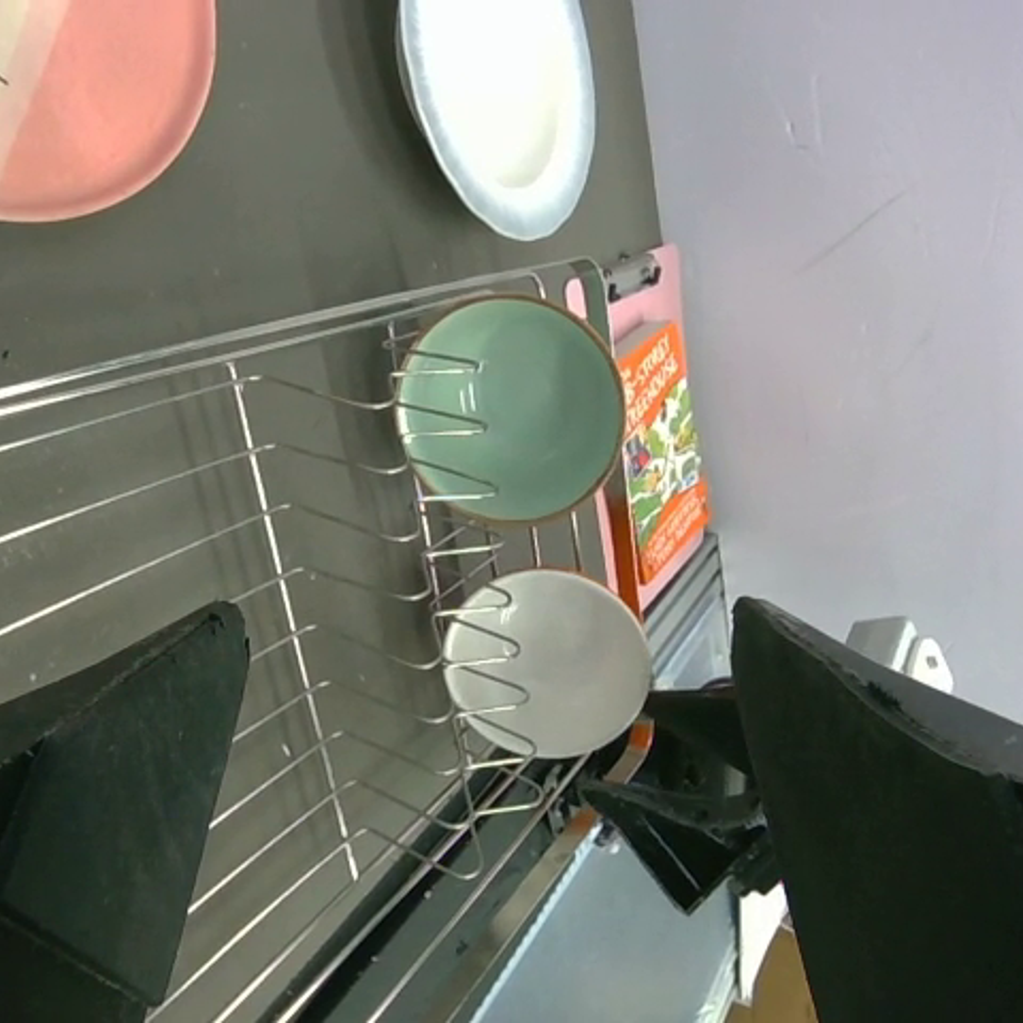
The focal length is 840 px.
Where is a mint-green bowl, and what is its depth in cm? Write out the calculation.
Pixel: (514, 410)
Endpoints: (494, 294), (526, 522)
Size in the image = √((526 − 494)² + (522 − 294)²) = 230 px
Actual size ≈ 11.8 cm
Depth = focal length × actual size ÷ size in the image = 840 × 11.8 ÷ 230 = 43.1 cm
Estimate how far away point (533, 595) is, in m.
0.461
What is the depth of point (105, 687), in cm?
10.1
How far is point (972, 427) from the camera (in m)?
0.738
